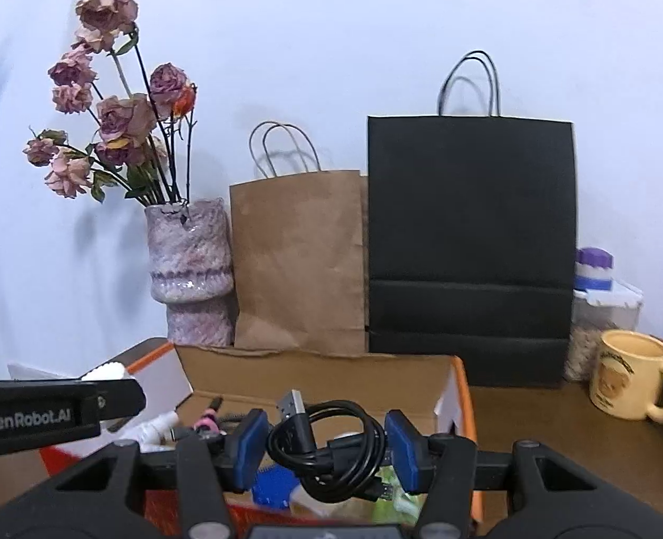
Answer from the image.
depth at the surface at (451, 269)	0.442 m
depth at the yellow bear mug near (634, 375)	0.315 m
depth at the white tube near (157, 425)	0.335 m
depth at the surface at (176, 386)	0.419 m
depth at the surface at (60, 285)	0.785 m
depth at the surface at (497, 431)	0.341 m
